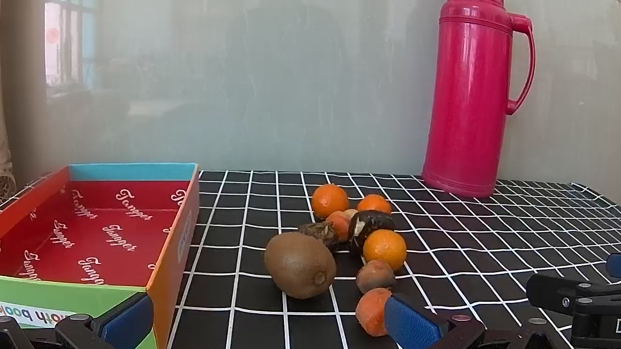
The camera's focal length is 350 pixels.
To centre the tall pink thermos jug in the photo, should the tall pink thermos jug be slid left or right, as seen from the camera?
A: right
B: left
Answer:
B
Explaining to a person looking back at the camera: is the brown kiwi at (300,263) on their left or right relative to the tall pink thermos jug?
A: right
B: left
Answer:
A
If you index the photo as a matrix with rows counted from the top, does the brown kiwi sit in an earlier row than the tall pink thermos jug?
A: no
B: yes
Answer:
A
